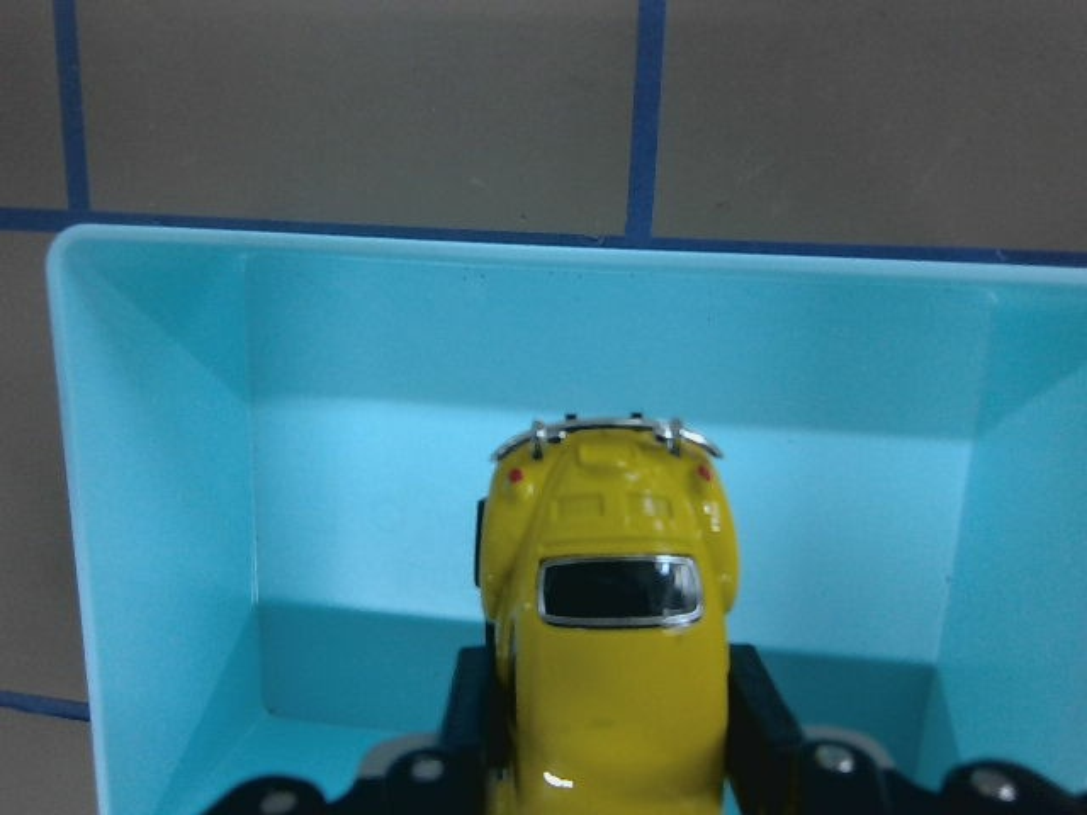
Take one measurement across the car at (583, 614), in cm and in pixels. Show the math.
Real size: about 4.2 cm
Edge pixels: (486, 614), (724, 614)
Apparent size = 724 - 486 = 238 px
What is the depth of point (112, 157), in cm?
32.9
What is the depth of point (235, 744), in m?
0.350
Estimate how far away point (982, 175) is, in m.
0.285
